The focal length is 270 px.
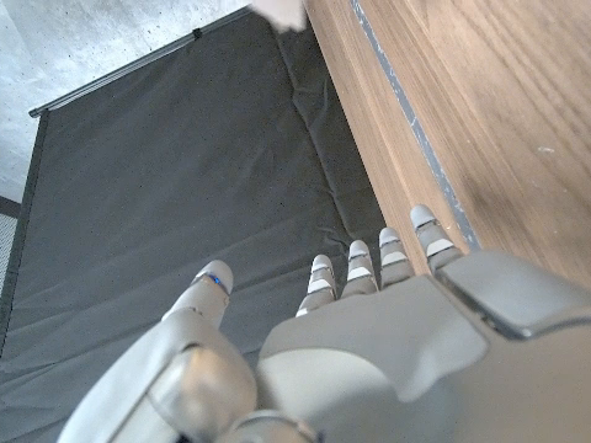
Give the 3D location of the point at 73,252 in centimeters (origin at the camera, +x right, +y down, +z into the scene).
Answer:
(-51.3, 6.8, 66.7)

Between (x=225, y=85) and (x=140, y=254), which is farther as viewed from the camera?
(x=225, y=85)

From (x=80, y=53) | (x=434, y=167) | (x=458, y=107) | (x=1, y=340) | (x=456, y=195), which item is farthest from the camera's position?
(x=80, y=53)

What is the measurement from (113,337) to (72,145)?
56.7cm

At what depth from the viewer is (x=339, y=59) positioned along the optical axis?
517 millimetres

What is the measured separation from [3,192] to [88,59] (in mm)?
852

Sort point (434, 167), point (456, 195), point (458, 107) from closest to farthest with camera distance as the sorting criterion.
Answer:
point (458, 107) < point (456, 195) < point (434, 167)

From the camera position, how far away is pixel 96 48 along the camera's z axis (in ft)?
3.060

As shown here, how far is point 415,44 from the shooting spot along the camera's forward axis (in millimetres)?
223

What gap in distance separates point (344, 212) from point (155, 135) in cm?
55.2

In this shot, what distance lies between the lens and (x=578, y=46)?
10.1 cm

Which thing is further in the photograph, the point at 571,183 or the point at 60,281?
the point at 60,281

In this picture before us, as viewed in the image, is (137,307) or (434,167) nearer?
(434,167)

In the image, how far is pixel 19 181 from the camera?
131.0 centimetres

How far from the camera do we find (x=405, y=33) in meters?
0.234

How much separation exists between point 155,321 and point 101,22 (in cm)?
85.8

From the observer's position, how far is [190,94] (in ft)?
2.606

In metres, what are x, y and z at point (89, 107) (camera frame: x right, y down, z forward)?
(-0.625, -0.318, 0.884)

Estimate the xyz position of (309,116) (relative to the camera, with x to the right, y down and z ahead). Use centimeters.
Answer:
(3.6, -22.9, 65.6)

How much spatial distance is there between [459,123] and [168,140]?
2.364ft

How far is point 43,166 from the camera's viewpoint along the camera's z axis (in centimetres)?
82.3

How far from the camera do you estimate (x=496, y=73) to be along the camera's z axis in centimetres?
14.4

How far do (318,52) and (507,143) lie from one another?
693mm
